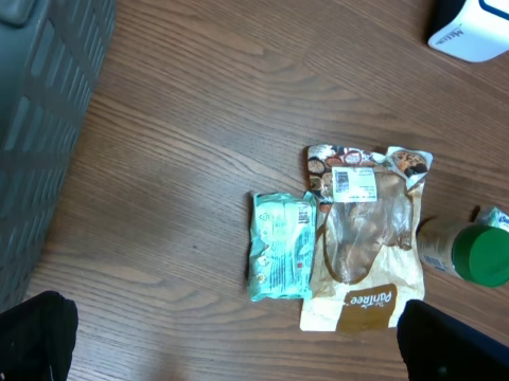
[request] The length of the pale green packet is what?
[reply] Roughly 4.5in.
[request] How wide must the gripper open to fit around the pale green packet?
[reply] Roughly 2.7in.
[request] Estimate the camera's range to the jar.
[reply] Roughly 14.3in.
